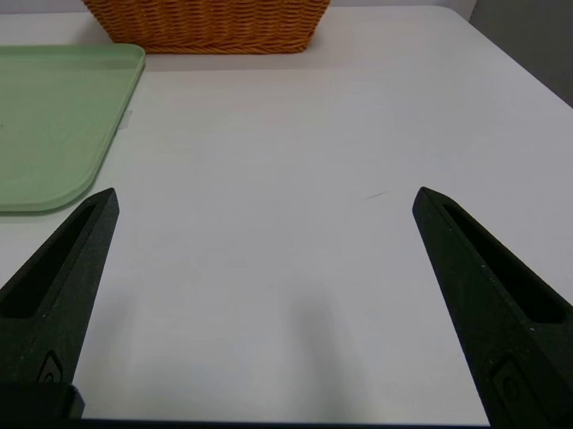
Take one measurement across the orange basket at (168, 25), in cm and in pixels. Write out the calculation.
True size ~ 23.2 cm
Edge pixels: (102, 26), (316, 26)
Size in the image = 316 - 102 = 214 px
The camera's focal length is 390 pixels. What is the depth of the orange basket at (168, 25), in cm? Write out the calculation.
Distance = focal length * true size / size in the image = 390 * 23.2 / 214 = 42.3 cm
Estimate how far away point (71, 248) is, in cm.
9.3
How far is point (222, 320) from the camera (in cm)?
20.1
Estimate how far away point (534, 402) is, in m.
0.067
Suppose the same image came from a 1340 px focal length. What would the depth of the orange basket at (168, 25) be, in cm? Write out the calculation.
Distance = focal length * true size / size in the image = 1340 * 23.2 / 214 = 145.3 cm
